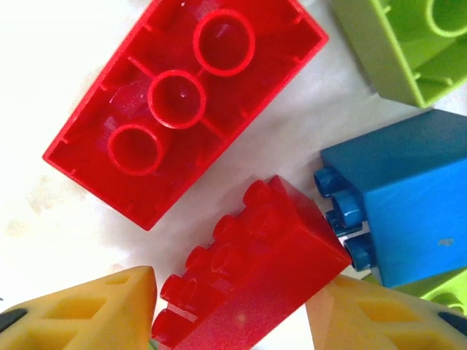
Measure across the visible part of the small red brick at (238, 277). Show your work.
Physical size ≈ 3.2 cm
Opposite edges: (210, 245), (278, 324)
Size in the image = √((278 - 210)² + (324 - 245)²) = 104 px
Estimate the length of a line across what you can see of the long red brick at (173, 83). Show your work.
Physical size ≈ 3.1 cm
Opposite edges: (126, 39), (234, 139)
Size in the image = √((234 - 126)² + (139 - 39)²) = 147 px
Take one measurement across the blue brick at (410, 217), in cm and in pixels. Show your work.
Physical size ≈ 4.4 cm
Opposite edges: (384, 127), (428, 276)
Size in the image = √((428 - 384)² + (276 - 127)²) = 155 px
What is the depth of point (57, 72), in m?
0.082
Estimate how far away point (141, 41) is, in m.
0.062
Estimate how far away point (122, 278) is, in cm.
8.2
